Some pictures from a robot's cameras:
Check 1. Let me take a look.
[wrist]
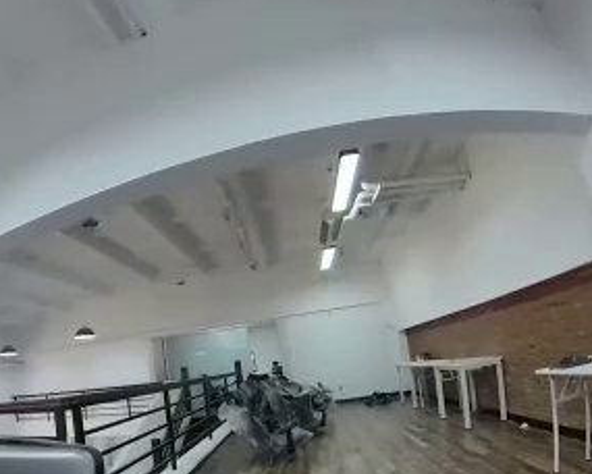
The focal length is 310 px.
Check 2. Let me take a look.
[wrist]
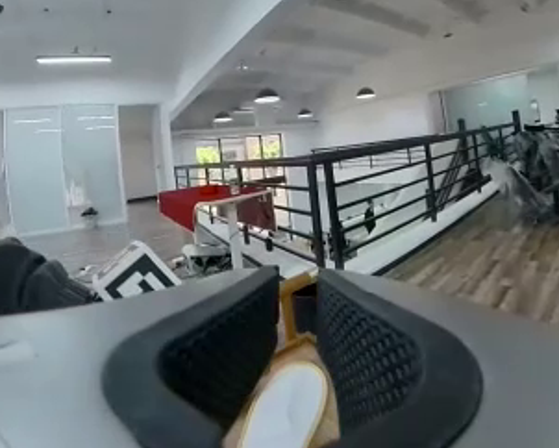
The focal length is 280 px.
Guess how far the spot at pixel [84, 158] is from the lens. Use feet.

15.4 feet

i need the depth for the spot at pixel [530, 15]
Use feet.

10.2 feet

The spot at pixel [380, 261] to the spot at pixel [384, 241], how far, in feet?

1.3 feet

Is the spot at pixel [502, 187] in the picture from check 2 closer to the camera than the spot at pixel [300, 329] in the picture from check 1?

yes

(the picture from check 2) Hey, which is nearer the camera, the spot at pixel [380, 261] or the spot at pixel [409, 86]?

the spot at pixel [380, 261]

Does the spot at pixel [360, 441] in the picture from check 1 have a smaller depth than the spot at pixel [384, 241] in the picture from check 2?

no

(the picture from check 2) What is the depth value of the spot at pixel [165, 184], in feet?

17.7 feet

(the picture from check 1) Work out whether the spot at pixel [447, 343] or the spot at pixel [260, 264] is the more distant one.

the spot at pixel [260, 264]

